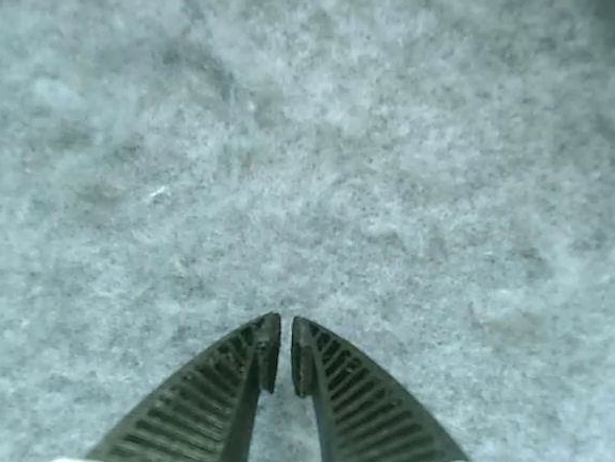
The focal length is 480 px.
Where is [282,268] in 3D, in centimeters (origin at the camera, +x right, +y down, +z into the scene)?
(-0.7, 1.0, 13.3)

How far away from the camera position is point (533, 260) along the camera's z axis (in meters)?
0.12

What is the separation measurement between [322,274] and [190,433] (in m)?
0.06

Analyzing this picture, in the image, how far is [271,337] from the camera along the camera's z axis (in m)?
0.11

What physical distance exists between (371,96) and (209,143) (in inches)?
1.88

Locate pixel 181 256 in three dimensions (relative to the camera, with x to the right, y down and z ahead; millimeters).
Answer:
(-36, 7, 136)

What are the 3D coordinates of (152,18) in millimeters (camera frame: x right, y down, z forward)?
(-46, -63, 144)

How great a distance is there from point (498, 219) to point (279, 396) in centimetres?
7.6

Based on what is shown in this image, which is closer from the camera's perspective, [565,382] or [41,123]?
[565,382]

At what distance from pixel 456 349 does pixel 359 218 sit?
44 millimetres

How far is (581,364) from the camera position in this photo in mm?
122

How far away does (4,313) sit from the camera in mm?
140

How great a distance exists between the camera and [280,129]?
0.14 m

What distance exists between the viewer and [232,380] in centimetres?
10.1

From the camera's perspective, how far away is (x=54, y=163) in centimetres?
14.4

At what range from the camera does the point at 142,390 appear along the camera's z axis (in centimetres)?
13.4

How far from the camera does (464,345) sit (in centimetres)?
12.5

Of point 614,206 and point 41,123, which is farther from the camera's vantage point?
point 41,123

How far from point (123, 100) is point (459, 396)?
12.6 centimetres

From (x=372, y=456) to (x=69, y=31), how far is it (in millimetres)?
144
